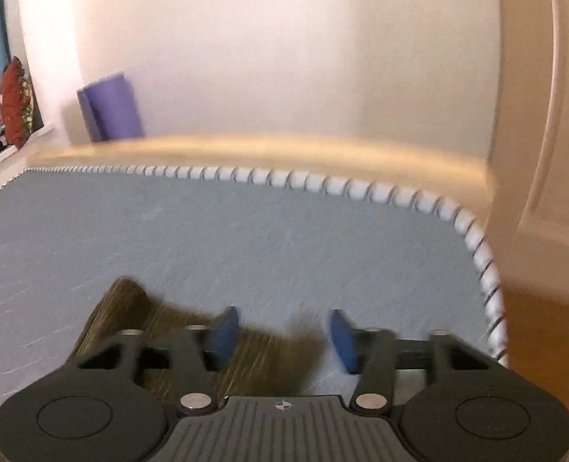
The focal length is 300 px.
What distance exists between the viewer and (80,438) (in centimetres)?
3.8

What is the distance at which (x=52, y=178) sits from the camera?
2.836 ft

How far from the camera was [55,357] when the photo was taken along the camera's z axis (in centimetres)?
24.2

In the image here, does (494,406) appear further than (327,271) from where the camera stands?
No

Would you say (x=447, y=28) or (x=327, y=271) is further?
(x=447, y=28)

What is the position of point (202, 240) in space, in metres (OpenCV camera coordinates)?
(-0.108, 0.012, 0.392)

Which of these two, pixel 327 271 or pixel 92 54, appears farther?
pixel 92 54

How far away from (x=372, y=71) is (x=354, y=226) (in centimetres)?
59.6

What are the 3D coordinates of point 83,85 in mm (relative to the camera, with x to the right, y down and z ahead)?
(-927, -692, 1046)

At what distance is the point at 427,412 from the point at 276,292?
252mm

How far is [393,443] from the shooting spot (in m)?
0.043

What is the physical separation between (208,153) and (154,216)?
0.714ft

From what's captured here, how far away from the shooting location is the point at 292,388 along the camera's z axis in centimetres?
20.5

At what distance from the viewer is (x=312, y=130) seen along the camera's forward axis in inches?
35.16

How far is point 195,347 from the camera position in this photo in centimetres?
8.3

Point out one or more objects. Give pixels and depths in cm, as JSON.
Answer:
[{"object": "purple box", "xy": [110, 105], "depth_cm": 93.8}]

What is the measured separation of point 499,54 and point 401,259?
0.741 metres

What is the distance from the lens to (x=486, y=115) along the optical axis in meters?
0.677
